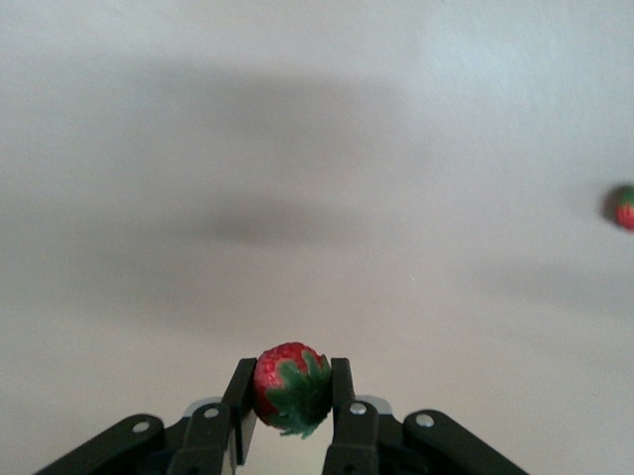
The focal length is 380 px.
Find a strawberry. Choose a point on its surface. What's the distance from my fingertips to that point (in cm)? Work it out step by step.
Where the fingertips would meet: at (294, 378), depth ≈ 16.4 cm
Strawberry: at (291, 376), depth ≈ 13.7 cm
Forward = object depth - fingertip depth = 13.7 - 16.4 = -2.7 cm
Right of the fingertips ≈ 0.1 cm
Down from the fingertips ≈ -1.0 cm
Total distance = sqrt(forward^2 + right^2 + down^2) = sqrt((-2.7)^2 + 0.1^2 + (-1.0)^2) = 2.9 cm
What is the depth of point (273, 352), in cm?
14.3
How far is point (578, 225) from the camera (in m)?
0.309
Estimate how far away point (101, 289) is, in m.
0.398
